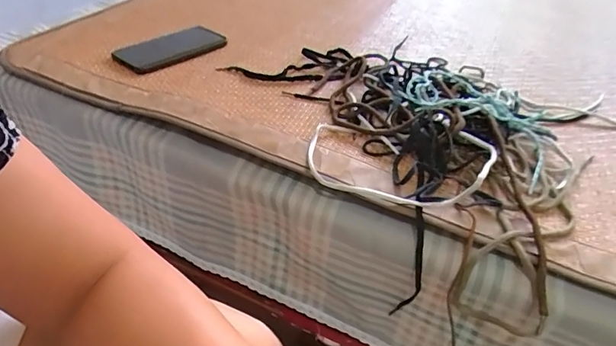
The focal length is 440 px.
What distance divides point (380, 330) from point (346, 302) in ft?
0.166

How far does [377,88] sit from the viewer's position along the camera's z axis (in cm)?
58.8

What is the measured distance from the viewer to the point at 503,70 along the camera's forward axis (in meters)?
0.689

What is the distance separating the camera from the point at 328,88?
61.0 centimetres

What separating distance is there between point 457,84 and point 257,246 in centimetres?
34.8

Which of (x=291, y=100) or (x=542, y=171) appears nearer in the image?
(x=542, y=171)

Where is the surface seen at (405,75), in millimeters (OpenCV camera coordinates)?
(144, -145, 644)

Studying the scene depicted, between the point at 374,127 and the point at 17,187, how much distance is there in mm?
372

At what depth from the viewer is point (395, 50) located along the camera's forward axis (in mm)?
710

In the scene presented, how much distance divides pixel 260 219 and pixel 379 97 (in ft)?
0.706

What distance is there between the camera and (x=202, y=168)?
49.5 centimetres

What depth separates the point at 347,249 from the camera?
0.455 m

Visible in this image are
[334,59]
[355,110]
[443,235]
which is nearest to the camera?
[443,235]

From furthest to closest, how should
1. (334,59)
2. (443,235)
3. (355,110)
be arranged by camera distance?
(334,59) > (355,110) > (443,235)

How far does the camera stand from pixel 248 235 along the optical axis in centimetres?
53.4

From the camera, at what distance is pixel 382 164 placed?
486 mm

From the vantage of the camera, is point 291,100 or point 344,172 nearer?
point 344,172

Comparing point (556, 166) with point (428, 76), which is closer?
point (556, 166)

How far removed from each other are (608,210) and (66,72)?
68.3cm

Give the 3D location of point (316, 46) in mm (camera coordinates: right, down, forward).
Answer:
(13, -203, 698)

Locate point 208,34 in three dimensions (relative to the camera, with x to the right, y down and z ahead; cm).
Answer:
(-16.3, -22.7, 71.6)

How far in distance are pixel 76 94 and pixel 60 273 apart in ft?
1.164

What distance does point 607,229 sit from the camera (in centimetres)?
43.6
